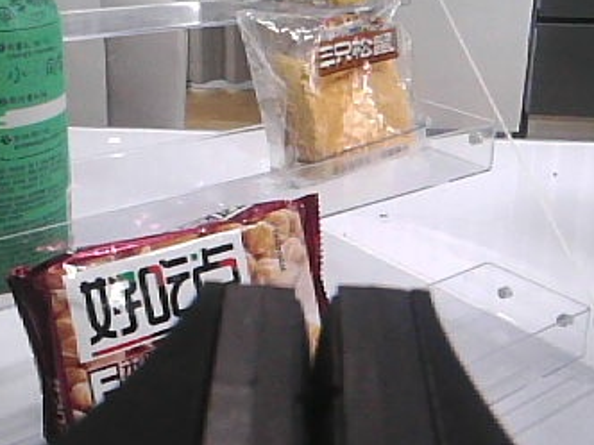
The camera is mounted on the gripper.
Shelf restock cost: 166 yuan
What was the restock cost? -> The shelf restock cost was 166 yuan.
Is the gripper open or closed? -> Almost fully closed
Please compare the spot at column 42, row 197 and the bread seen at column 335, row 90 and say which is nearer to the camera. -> spot at column 42, row 197
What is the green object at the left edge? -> A green bottle or can with printed text
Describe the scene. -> A gripper's two dark fingers point toward a dark red snack packet with large Chinese characters. Behind it, a clear plastic package of yellowish food rests on a transparent shelf, and part of a green container shows at the left. The surfaces around them are mostly white.
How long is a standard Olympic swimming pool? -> 50 metres
